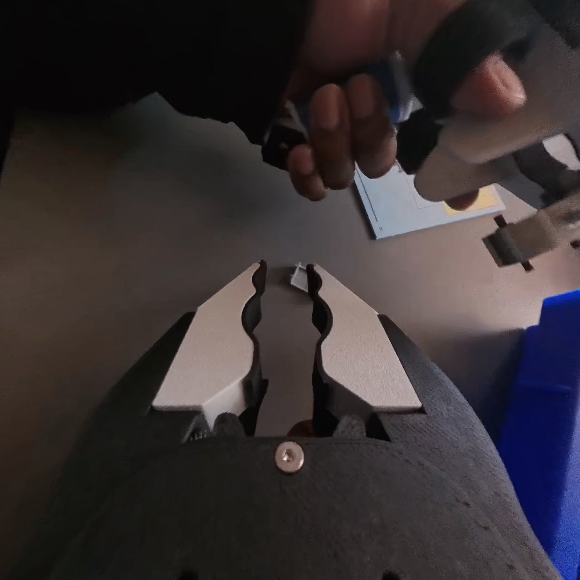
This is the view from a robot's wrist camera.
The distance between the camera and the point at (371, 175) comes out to 14.5 centimetres.
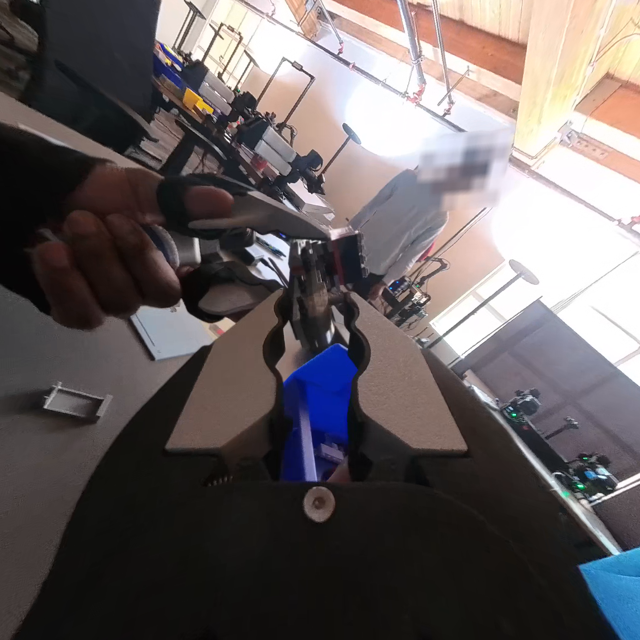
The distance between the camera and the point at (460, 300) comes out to 362.1 centimetres.
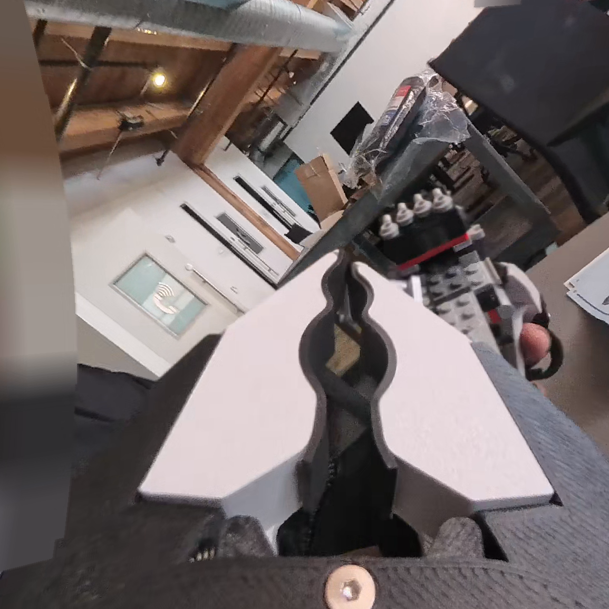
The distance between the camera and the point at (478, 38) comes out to 100.8 centimetres.
